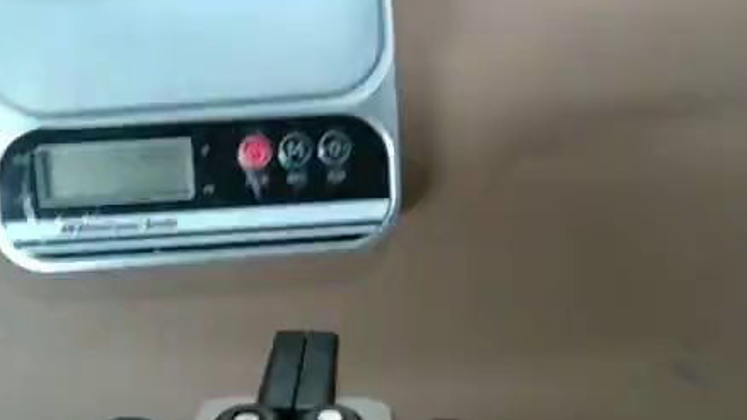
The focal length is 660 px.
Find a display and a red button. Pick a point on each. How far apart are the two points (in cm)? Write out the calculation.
Display: at (108, 173), depth ~ 23.8 cm
Red button: at (256, 151), depth ~ 24.1 cm
Offset across the image ~ 5.4 cm
Depth offset = 24.1 - 23.8 = 0.3 cm
Total distance = sqrt(offset across the image**2 + depth offset**2) = sqrt(5.4**2 + 0.3**2) = 5.4 cm
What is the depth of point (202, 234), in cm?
24.3
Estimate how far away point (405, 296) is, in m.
0.270
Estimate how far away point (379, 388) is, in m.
0.272
